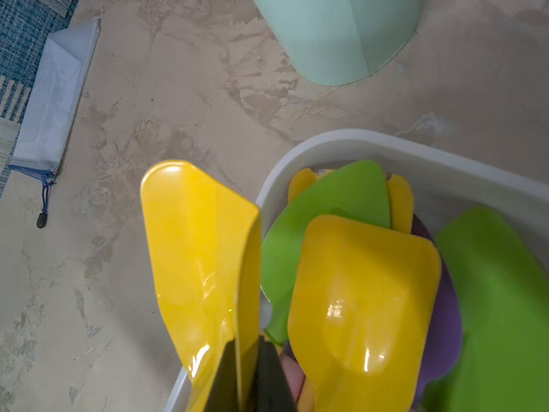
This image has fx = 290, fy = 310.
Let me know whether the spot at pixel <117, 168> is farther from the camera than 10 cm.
Yes.
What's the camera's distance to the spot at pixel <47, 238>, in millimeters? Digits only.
393
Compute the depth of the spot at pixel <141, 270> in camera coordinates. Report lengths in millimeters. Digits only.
301
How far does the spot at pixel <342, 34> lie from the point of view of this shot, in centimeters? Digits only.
18.3
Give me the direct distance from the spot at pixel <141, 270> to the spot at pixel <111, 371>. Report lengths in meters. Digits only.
0.108
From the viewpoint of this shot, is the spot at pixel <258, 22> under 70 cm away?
Yes.
